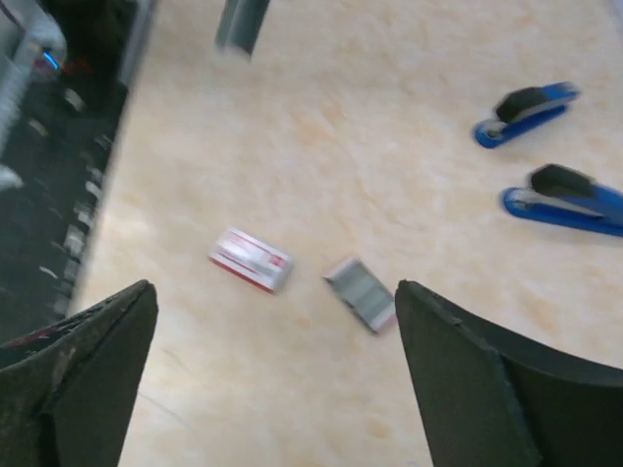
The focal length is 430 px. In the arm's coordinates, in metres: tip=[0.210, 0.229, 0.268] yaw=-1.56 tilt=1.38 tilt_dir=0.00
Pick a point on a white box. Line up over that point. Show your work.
White box: at (258, 262)
Going straight down, the gripper lands at: (266, 397)
Offset right in the image ≈ -0.011 m
Offset up in the image ≈ 0.120 m
Image right, in the arm's axes = (cos(yaw), sin(yaw)) = (cos(-1.56), sin(-1.56)) = (0.011, -1.000)
Image up, in the arm's axes = (-sin(yaw), cos(yaw)) = (1.000, 0.011)
Move = offset right · image right + offset up · image up = -0.011 · (0.011, -1.000) + 0.120 · (1.000, 0.011) = (0.120, 0.012) m
Target = tip + move = (0.210, 0.229) + (0.120, 0.012) = (0.330, 0.241) m
Length of the move = √(0.120² + 0.012²) = 0.121 m
Lined up already (within 0.02 m)? 0.121 ≥ 0.02, so no
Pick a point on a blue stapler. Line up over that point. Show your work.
Blue stapler: at (565, 201)
Going straight down, the gripper lands at: (266, 397)
Offset right in the image ≈ 0.313 m
Offset up in the image ≈ 0.193 m
Image right, in the arm's axes = (cos(yaw), sin(yaw)) = (cos(-1.56), sin(-1.56)) = (0.011, -1.000)
Image up, in the arm's axes = (-sin(yaw), cos(yaw)) = (1.000, 0.011)
Move = offset right · image right + offset up · image up = 0.313 · (0.011, -1.000) + 0.193 · (1.000, 0.011) = (0.196, -0.311) m
Target = tip + move = (0.210, 0.229) + (0.196, -0.311) = (0.406, -0.082) m
Length of the move = √(0.196² + (-0.311)²) = 0.368 m
Lined up already (within 0.02 m)? 0.368 ≥ 0.02, so no
